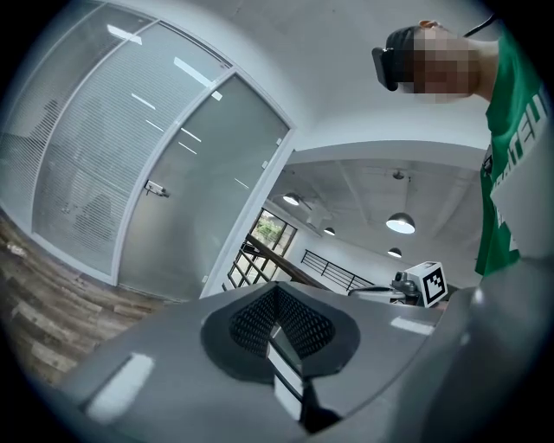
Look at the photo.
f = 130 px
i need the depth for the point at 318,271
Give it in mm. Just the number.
6462

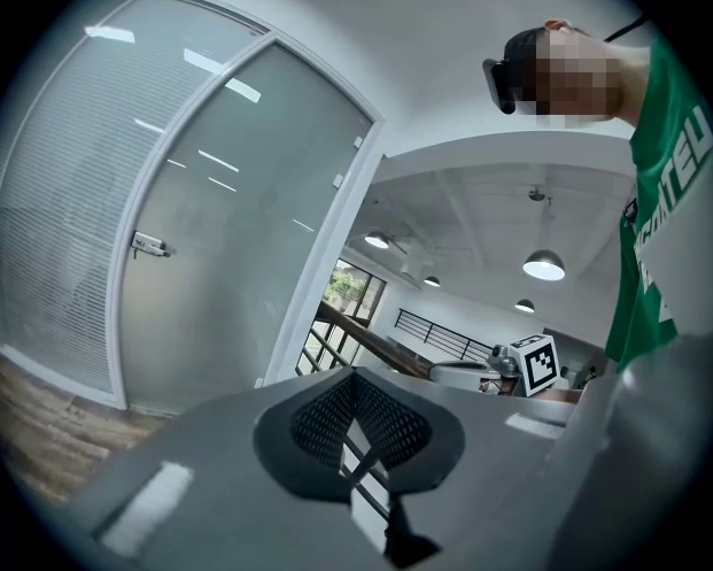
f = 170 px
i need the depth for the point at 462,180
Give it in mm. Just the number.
2333

